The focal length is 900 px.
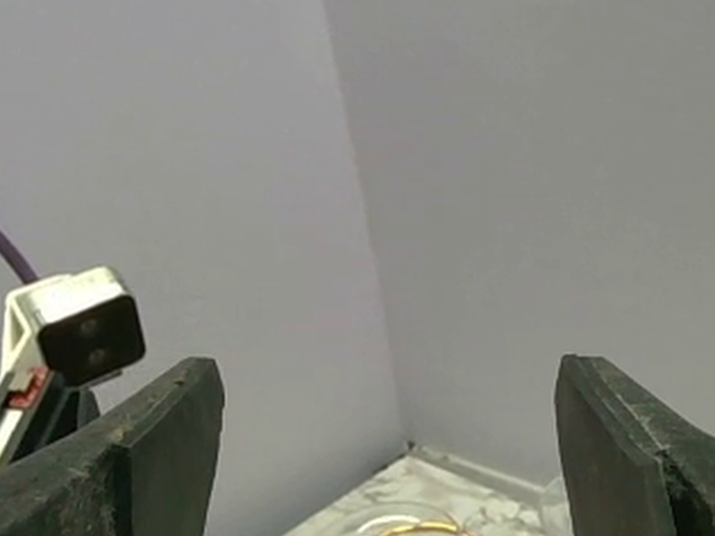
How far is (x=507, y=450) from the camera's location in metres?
1.008

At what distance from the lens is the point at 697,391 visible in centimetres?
78.3

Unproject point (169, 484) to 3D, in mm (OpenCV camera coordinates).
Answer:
(-25, 29, 120)

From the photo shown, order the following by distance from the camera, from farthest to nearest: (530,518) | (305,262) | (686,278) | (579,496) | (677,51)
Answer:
1. (305,262)
2. (530,518)
3. (686,278)
4. (677,51)
5. (579,496)

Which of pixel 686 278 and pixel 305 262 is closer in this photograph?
pixel 686 278

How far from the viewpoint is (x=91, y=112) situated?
0.816m

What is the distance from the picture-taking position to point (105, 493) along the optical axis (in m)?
0.097

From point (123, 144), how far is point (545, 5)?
0.402 metres

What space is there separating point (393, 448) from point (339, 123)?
41.3 centimetres

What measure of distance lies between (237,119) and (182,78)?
72mm

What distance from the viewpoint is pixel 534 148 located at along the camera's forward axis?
828 millimetres

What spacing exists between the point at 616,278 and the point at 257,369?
39.5 cm

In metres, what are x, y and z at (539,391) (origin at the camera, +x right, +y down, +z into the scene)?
(0.193, 0.131, 0.938)

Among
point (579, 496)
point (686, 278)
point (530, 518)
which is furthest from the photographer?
point (530, 518)

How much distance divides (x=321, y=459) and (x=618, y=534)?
3.184ft

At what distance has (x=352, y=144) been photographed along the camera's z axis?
1.023 meters

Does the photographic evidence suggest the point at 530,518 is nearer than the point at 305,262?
Yes

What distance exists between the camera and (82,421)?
1.138ft

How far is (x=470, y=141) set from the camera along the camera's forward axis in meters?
0.888

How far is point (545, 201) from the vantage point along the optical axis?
2.758 feet

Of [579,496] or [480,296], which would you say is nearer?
[579,496]

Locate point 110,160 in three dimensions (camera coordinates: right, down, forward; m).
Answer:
(-0.224, -0.098, 0.833)

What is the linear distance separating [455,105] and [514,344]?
10.13 inches
